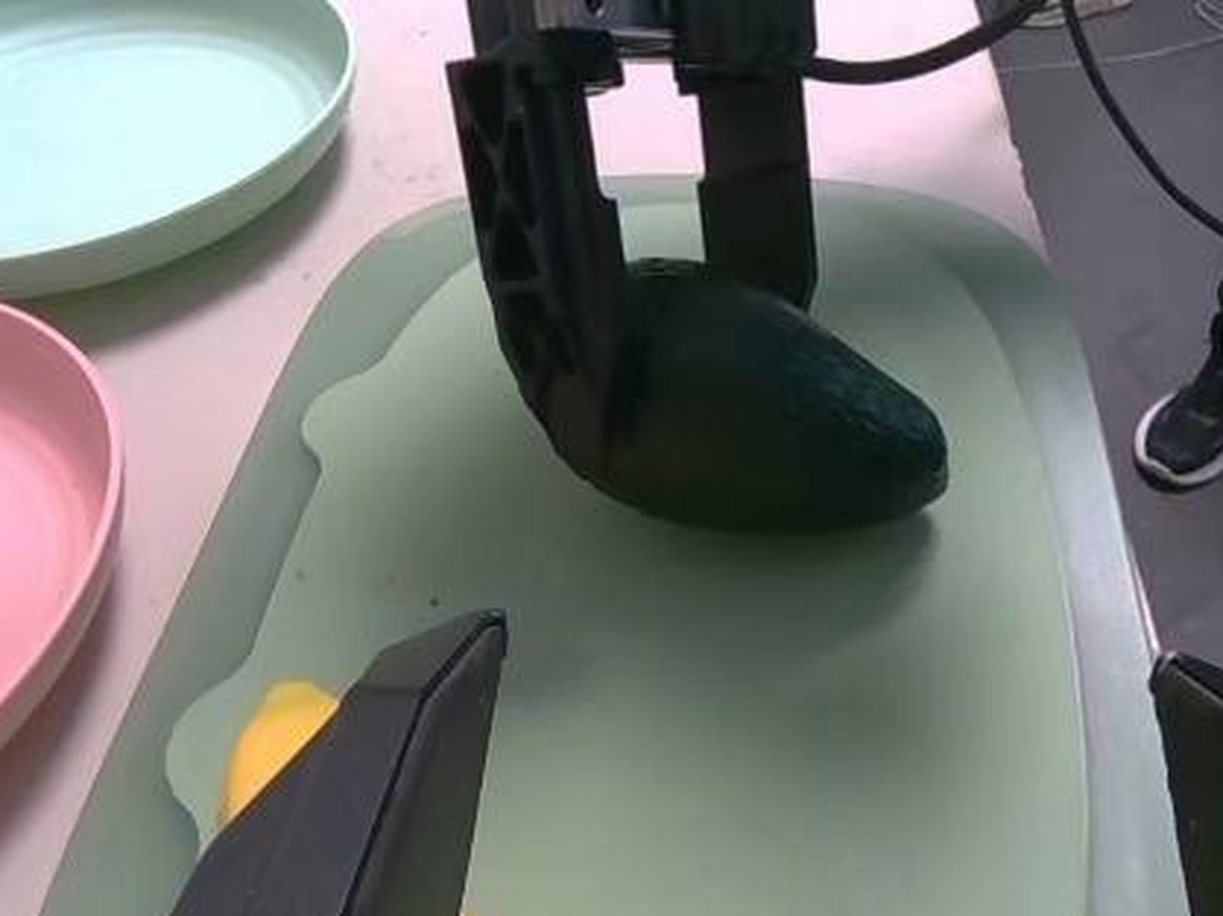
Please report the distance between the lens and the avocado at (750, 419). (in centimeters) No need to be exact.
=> About 21 cm.
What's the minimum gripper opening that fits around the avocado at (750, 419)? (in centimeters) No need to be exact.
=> The avocado at (750, 419): about 4 cm.
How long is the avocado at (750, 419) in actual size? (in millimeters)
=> Around 63 mm long.
